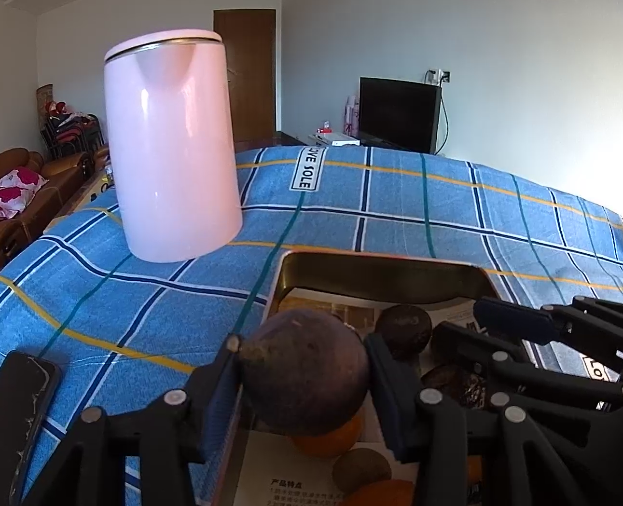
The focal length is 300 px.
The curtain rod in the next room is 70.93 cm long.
### Give the depth of the spot at pixel (195, 394) relative to the camera. Report lengths in centimetres. Format: JSON
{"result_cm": 7.3}

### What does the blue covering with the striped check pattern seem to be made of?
Woven fabric

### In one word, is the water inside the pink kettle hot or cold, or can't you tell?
Unknown

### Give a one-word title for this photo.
Grasping

### From where this photo was taken, how far away is the metal tray at pixel (385, 260)? Report lengths in centimetres. Format: JSON
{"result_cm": 20.1}

### Which has the lower depth value, the dark purple-brown round fruit at pixel (308, 370) or the pink kettle at pixel (173, 148)? Format: JSON
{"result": "dark purple-brown round fruit"}

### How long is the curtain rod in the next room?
70.93 cm

### What's the z-distance of the spot at pixel (237, 88) from the camera? Report lengths in centimetres. Format: JSON
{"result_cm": 362.5}

